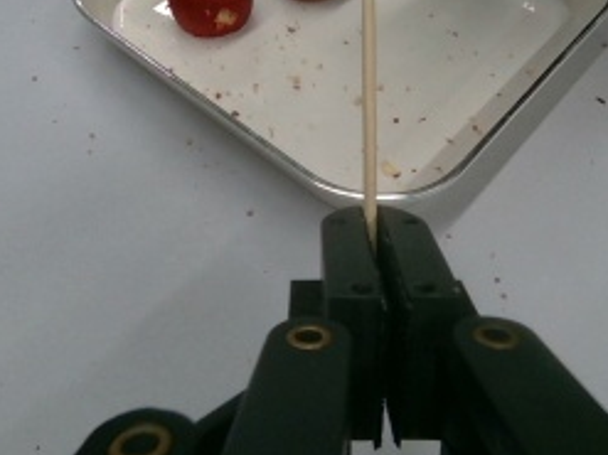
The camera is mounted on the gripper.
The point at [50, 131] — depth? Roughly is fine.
7 inches
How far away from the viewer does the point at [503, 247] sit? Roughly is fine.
6 inches
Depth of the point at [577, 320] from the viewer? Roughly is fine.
5 inches
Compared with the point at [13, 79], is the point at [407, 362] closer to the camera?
Yes
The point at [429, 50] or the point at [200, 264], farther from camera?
The point at [429, 50]
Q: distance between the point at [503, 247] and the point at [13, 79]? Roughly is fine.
7 inches
